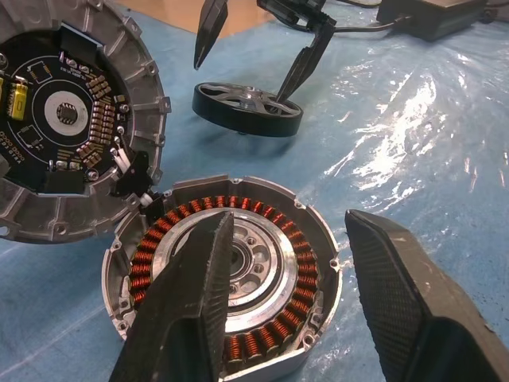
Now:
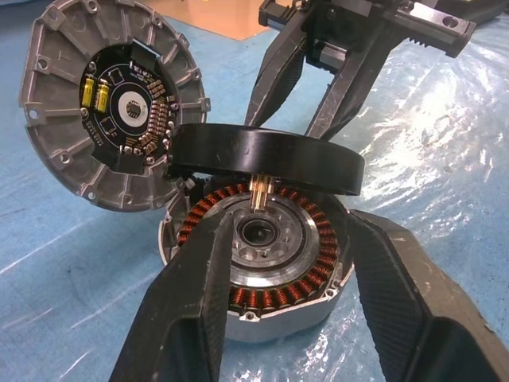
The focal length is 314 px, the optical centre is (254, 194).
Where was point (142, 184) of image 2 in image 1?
[82, 206]
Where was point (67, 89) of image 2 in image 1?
out of view
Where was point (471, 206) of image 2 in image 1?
[458, 219]
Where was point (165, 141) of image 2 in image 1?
[112, 150]
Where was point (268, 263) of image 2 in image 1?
[236, 301]
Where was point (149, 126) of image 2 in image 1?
[91, 134]
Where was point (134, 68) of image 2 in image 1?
[65, 61]
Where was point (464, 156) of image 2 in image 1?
[449, 164]
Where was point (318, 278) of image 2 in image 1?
[295, 318]
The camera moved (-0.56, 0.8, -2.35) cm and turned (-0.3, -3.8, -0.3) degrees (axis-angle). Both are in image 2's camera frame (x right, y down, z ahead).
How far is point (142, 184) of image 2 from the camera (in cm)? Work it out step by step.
In image 1: (82, 206)
Lens distortion: small
Without the rotation = (82, 206) rotated by (0.3, 3.8, 0.3) degrees = (108, 203)
Disparity in x = 108 - 142 = -34 px
Pixels from centre = 108 - 254 = -146 px
Depth = (focal length * move right - pixels from centre * move ahead) / disparity = (314 * (-0.56) - (-146) * (-2.35)) / (-34) = (-175.84 - 343.1) / (-34) = -518.94 / (-34) = 15.3 cm
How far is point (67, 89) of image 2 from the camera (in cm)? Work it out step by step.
In image 1: out of view, so can't triangulate
Depth by eye: about 11.2 cm
